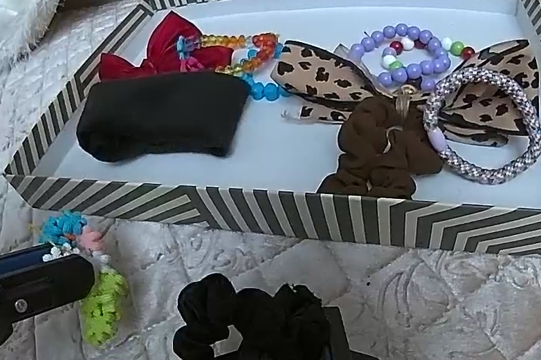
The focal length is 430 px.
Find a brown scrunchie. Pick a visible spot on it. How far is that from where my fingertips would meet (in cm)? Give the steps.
Where the fingertips would meet: pixel (288, 330), depth ~ 12.9 cm
Brown scrunchie: pixel (382, 154), depth ~ 18.9 cm
Forward = object depth - fingertip depth = 18.9 - 12.9 = 6.0 cm
Right of the fingertips ~ 4.3 cm
Down from the fingertips ~ -6.3 cm
Distance = sqrt(forward**2 + right**2 + down**2) = sqrt(6.0**2 + 4.3**2 + (-6.3)**2) = 9.7 cm
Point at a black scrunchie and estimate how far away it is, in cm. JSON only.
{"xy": [286, 325], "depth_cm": 10.8}
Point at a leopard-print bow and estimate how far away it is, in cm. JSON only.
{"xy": [328, 82], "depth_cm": 22.2}
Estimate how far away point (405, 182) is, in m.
0.190
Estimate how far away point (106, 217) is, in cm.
23.7
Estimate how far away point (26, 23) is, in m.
0.408
